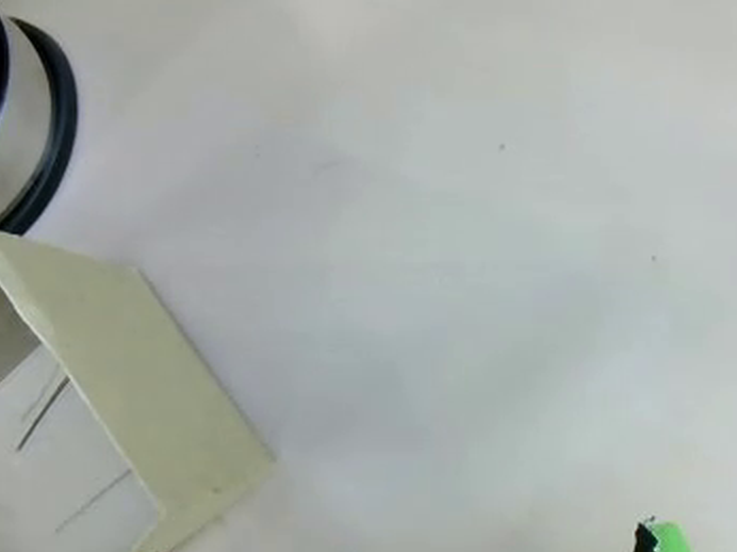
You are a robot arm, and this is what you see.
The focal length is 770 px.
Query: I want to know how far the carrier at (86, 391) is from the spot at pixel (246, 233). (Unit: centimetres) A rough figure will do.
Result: 10 cm
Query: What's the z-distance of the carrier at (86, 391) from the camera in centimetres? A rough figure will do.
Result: 15 cm
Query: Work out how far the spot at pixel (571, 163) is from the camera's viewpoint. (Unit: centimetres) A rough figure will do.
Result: 24 cm
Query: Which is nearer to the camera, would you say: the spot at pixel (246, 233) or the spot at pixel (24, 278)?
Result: the spot at pixel (24, 278)
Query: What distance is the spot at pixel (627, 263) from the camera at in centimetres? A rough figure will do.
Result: 23 cm
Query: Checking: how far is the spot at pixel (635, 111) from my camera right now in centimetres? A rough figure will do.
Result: 24 cm
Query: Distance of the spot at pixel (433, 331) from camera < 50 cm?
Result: yes
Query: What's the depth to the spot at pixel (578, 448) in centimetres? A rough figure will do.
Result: 23 cm
